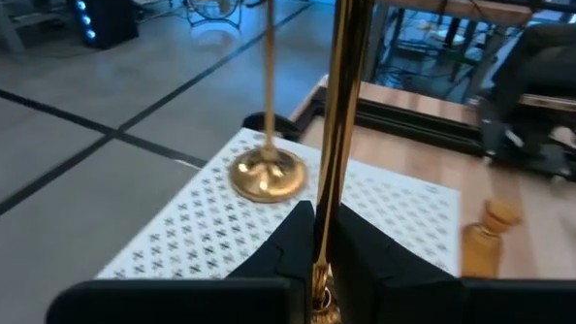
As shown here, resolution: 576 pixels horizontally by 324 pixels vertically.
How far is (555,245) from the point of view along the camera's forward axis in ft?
1.371

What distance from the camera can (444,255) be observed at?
229 millimetres

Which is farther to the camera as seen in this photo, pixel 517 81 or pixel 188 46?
pixel 188 46

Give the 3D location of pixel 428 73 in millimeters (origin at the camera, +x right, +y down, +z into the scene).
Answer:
(1203, -761, 2668)

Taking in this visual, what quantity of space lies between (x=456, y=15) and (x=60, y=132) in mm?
2314

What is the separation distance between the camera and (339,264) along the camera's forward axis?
0.279 feet

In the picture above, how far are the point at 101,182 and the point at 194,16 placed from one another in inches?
113.63

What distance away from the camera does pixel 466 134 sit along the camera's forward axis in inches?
23.25

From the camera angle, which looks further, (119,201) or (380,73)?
(380,73)

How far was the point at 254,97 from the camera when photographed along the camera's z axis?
240.4 centimetres

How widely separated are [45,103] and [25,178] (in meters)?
0.794

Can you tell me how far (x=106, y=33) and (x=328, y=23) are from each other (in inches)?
95.44

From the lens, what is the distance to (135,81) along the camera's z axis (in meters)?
2.462

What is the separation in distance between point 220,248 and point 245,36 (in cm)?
349.2

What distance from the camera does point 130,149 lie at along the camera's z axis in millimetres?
1832

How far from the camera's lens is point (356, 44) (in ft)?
0.206

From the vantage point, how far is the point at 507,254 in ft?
1.327

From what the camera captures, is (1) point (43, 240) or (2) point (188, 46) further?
(2) point (188, 46)

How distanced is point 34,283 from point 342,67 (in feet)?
5.136

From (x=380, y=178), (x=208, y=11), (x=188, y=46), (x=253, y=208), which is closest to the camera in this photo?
(x=253, y=208)

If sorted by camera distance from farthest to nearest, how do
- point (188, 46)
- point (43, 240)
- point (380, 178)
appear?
point (188, 46) → point (43, 240) → point (380, 178)

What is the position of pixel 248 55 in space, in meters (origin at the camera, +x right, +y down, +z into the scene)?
(-0.372, -1.010, 3.000)

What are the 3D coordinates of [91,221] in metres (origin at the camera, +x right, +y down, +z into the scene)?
(-0.891, 0.271, 1.429)
